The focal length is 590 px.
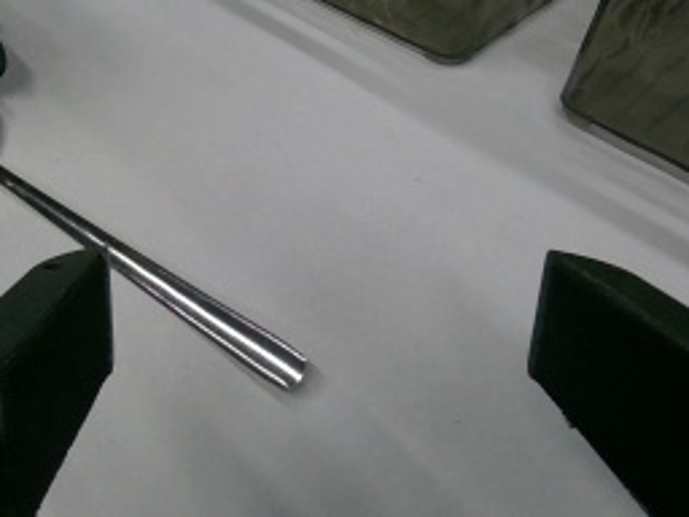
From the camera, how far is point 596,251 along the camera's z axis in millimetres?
173

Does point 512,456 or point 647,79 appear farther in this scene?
point 647,79

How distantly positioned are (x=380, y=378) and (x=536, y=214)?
73mm

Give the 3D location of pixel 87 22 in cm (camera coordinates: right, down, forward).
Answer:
(-11.2, -10.3, 23.9)

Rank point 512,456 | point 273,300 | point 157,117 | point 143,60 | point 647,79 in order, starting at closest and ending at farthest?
1. point 512,456
2. point 273,300
3. point 647,79
4. point 157,117
5. point 143,60

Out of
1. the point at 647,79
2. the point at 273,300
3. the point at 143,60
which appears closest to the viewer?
the point at 273,300

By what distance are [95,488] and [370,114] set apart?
144 millimetres

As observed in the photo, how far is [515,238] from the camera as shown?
17.5 cm

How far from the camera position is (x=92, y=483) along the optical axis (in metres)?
0.125

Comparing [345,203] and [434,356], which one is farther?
[345,203]

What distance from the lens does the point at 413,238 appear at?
17.3 cm

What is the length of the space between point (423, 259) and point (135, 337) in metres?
0.081

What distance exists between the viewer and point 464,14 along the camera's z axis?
0.209m

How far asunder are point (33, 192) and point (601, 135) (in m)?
0.186

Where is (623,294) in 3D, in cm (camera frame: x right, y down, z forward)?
(3.7, 0.5, 8.6)

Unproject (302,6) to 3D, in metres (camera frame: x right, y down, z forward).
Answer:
(-0.018, -0.109, 0.248)

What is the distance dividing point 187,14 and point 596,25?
15.9 cm

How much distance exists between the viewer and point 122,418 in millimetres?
135

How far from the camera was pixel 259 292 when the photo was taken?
0.521 ft

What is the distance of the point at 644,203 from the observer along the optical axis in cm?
18.5

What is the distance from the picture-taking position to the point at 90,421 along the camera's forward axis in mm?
134

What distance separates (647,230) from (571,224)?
0.067ft
